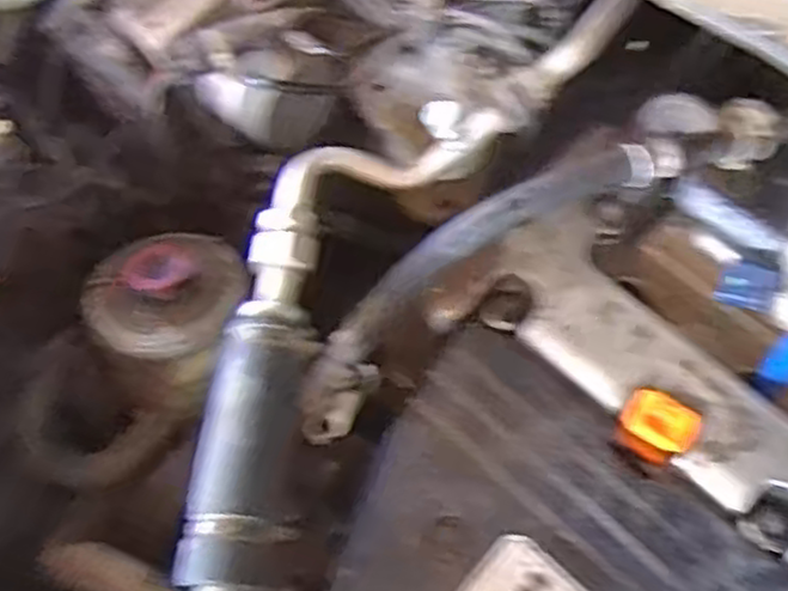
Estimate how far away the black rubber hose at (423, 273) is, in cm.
48.6
